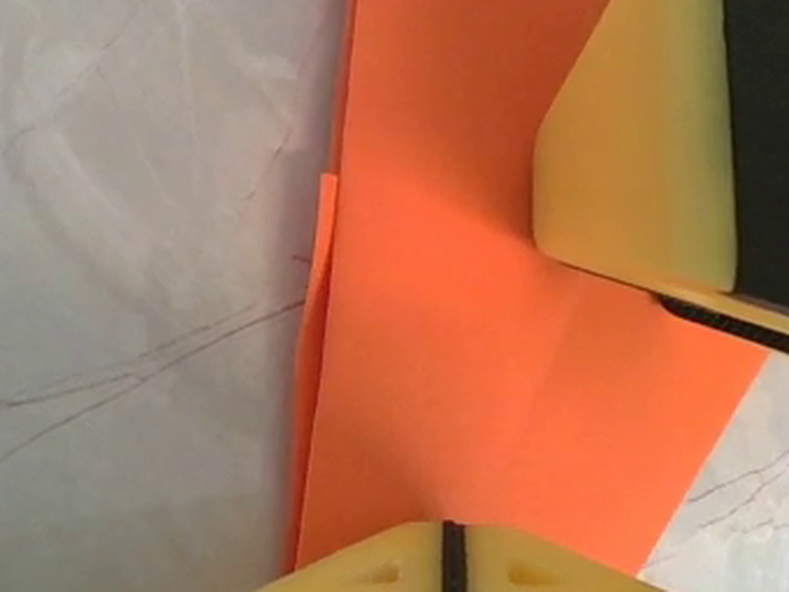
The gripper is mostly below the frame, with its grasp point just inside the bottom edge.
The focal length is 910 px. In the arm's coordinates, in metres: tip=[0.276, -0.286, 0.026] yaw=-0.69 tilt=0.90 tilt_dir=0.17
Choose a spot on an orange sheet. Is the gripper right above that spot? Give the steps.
Orange sheet: at (486, 381)
Going straight down, the gripper lands at: (398, 564)
Gap right in the image ≈ 0.010 m
Gap up in the image ≈ 0.020 m
Image right, in the arm's axes = (cos(yaw), sin(yaw)) = (cos(-0.69), sin(-0.69)) = (0.771, -0.637)
Image up, in the arm's axes = (-sin(yaw), cos(yaw)) = (0.637, 0.771)
Move = gap right * image right + gap up * image up = 0.010 * (0.771, -0.637) + 0.020 * (0.637, 0.771) = (0.020, 0.009) m
Target = tip + move = (0.276, -0.286) + (0.020, 0.009) = (0.296, -0.277) m
Length of the move = sqrt(0.020^2 + 0.009^2) = 0.022 m
Lined up (within 0.02 m)? 0.022 >= 0.02, so no
